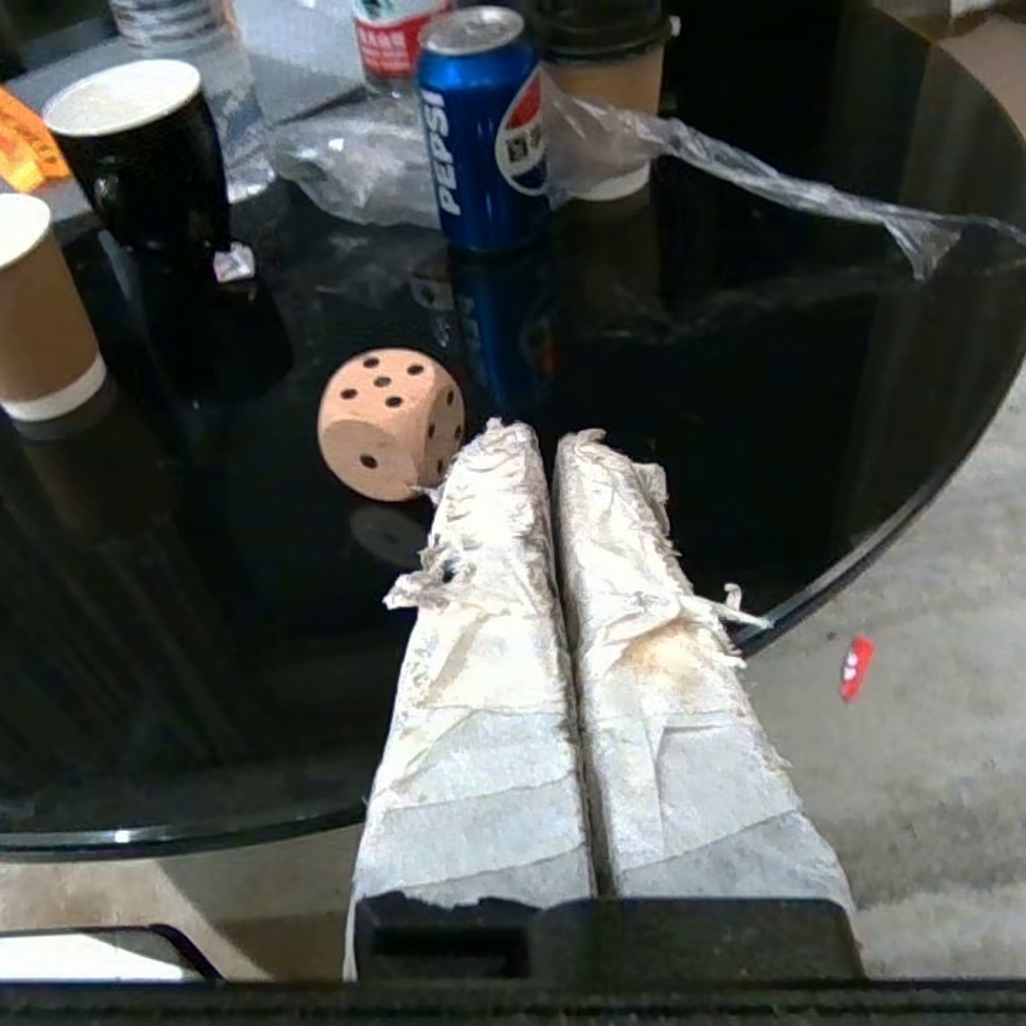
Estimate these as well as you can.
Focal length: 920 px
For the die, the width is 0.07 m.
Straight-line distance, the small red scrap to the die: 0.60 m.
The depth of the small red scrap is 0.82 m.
